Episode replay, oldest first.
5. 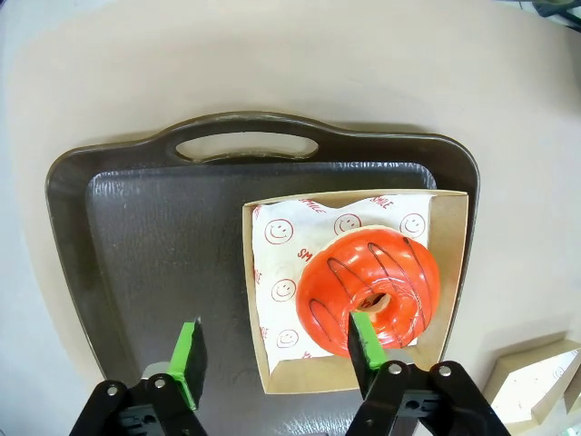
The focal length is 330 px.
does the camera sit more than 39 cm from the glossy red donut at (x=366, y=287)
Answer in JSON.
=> {"estimate": false}
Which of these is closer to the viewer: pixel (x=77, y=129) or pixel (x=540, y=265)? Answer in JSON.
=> {"estimate": "pixel (x=77, y=129)"}
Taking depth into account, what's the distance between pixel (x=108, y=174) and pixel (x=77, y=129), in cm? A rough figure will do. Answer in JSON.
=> {"estimate_cm": 4}
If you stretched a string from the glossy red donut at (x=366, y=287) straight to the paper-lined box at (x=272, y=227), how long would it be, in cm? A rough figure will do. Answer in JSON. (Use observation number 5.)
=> {"estimate_cm": 7}
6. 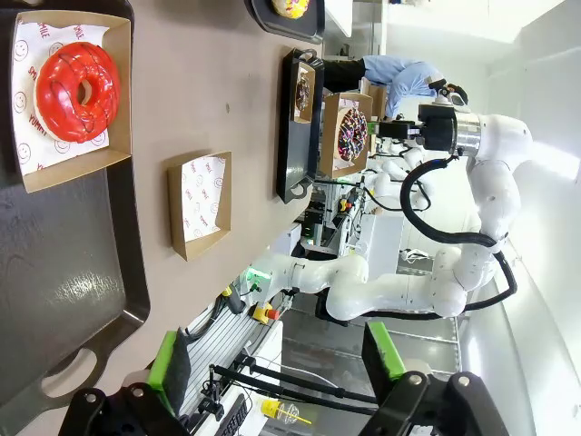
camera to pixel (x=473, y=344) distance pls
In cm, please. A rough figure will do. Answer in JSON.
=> {"estimate_cm": 347}
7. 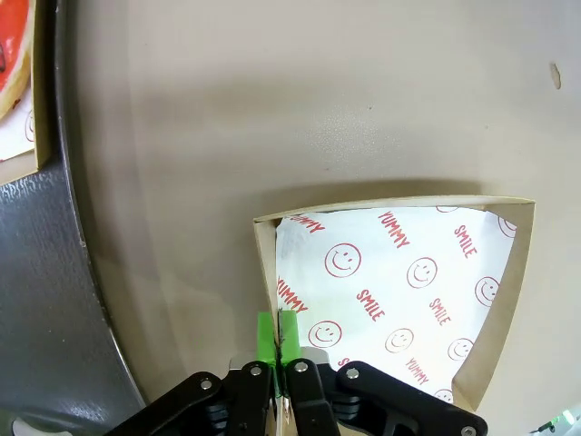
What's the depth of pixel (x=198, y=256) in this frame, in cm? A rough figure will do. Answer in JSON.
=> {"estimate_cm": 16}
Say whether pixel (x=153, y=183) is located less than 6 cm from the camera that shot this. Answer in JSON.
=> {"estimate": false}
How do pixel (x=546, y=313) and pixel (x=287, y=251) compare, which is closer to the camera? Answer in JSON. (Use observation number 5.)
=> {"estimate": "pixel (x=287, y=251)"}
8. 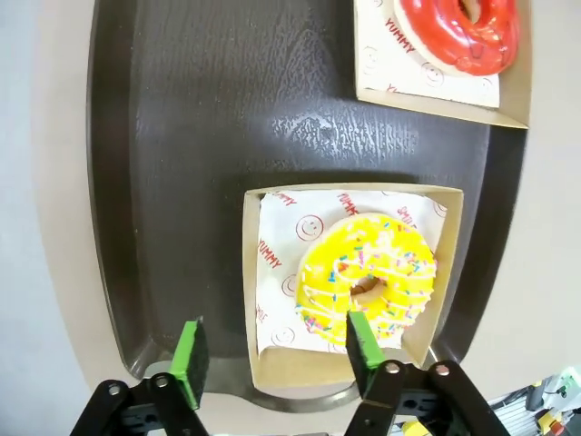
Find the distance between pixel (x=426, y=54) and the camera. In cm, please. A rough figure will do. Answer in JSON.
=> {"estimate_cm": 16}
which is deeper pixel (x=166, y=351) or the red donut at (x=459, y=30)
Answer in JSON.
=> {"estimate": "pixel (x=166, y=351)"}
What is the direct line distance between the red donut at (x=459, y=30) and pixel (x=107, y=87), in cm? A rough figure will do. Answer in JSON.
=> {"estimate_cm": 21}
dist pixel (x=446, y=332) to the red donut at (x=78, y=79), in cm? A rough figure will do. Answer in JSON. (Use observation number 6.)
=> {"estimate_cm": 490}
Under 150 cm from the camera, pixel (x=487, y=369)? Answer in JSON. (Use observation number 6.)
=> {"estimate": false}
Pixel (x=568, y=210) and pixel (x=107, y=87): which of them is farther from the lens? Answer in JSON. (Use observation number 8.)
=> {"estimate": "pixel (x=568, y=210)"}
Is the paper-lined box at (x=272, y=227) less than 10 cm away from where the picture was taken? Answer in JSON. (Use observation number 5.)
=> {"estimate": false}
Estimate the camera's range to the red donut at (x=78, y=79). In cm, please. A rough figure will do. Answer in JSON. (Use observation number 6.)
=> {"estimate_cm": 22}
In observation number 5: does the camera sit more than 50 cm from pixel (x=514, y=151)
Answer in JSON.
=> {"estimate": false}
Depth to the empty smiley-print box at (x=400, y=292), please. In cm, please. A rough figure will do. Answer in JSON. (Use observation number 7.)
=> {"estimate_cm": 17}
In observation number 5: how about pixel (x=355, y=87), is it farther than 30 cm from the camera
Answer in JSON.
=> {"estimate": false}
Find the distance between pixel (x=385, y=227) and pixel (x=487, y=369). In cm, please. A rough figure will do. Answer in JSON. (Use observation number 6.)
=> {"estimate_cm": 200}
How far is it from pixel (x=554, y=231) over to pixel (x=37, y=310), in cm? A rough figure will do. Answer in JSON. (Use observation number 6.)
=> {"estimate_cm": 326}
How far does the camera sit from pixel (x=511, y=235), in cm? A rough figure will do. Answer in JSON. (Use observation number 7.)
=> {"estimate_cm": 15}
